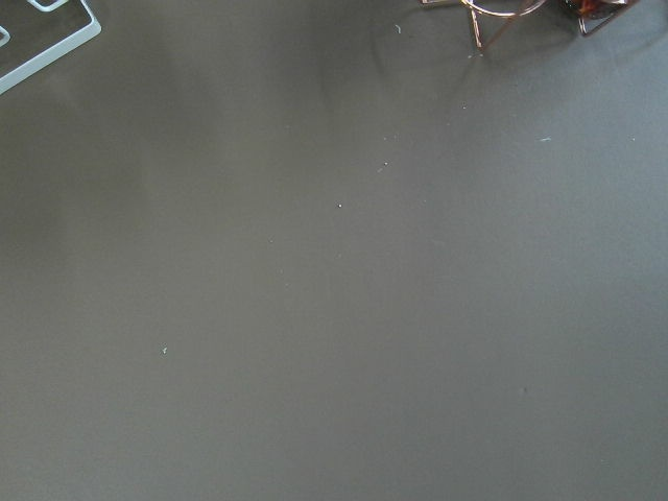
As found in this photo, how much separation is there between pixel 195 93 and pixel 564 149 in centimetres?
29.3

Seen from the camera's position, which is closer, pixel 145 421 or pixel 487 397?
pixel 145 421

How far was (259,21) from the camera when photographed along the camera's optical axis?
0.369m

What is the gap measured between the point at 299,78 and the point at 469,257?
192 mm

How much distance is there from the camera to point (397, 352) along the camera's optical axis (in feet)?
1.241

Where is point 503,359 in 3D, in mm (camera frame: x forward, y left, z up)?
(386, -134, -84)

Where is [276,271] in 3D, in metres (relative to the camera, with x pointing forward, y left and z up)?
(0.370, 0.045, -0.014)

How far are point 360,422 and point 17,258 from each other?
283 mm

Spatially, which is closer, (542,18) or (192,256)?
(192,256)

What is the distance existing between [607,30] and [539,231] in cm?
17.5

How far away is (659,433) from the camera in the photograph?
0.398m

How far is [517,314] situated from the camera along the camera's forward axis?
0.387 metres

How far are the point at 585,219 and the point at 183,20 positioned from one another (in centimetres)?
35.0

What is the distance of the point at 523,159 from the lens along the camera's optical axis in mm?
388

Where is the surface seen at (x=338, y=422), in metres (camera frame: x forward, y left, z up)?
(0.374, -0.003, -0.130)

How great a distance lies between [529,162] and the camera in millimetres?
388

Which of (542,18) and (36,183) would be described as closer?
(36,183)

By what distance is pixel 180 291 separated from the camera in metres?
0.363

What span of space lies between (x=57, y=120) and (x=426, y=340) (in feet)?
1.057

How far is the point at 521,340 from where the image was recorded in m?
0.387

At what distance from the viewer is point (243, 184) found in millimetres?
368
